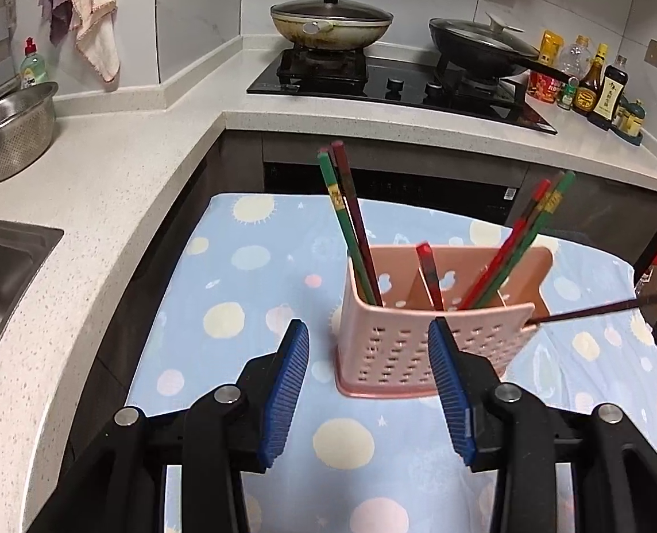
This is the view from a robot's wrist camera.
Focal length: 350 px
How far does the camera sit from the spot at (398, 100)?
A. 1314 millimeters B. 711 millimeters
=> B.
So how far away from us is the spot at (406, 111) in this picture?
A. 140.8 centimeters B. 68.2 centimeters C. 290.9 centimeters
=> B.
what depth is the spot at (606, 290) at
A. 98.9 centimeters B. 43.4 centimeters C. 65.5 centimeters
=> B.
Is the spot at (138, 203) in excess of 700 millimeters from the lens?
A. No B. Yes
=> A.
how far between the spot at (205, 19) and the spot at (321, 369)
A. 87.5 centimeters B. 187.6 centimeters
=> A.
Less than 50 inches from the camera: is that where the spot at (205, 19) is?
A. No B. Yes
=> B.
